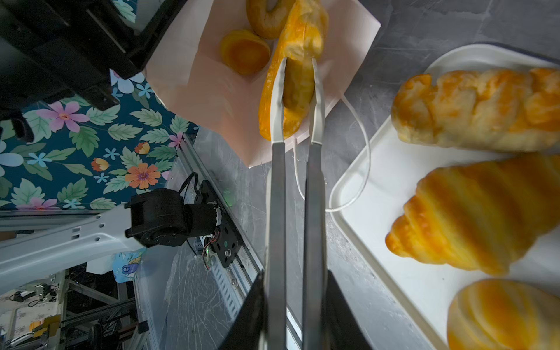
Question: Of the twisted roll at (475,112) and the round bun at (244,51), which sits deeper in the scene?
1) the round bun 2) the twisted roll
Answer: 1)

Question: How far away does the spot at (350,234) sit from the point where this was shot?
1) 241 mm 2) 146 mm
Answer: 1)

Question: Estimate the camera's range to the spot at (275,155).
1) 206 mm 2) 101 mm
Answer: 2)

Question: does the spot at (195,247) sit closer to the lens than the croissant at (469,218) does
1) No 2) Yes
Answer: 1)

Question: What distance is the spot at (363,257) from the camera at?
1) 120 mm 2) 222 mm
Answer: 2)

